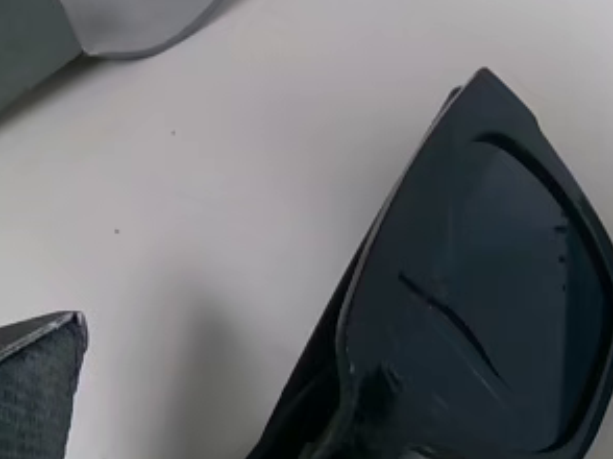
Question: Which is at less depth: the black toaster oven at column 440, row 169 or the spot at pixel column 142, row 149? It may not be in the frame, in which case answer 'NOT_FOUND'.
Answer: NOT_FOUND

